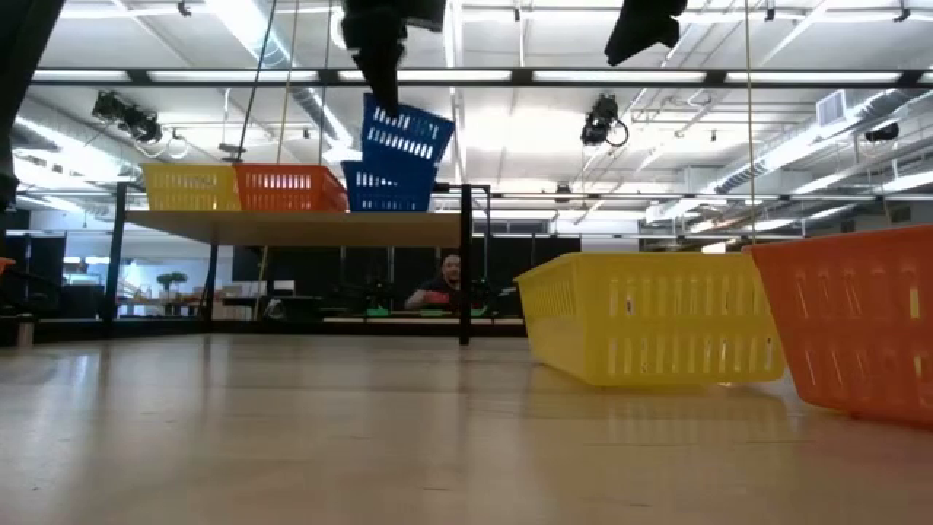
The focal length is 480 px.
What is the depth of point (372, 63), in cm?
52.5
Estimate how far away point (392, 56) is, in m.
0.52
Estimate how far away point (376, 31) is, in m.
0.45
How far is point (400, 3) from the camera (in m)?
0.50
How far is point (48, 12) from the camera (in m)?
0.42
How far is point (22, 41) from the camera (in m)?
0.40
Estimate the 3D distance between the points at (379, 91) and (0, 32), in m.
0.32
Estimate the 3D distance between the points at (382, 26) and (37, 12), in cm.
29.1
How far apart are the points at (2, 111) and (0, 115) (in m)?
0.004
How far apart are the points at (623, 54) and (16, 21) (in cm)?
59.7
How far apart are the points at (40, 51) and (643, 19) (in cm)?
59.5
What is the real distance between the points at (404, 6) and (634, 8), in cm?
26.2
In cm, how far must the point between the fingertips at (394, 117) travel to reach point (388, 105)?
1.7
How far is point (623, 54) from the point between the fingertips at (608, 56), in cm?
2.0
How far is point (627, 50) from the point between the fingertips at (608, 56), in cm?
2.6
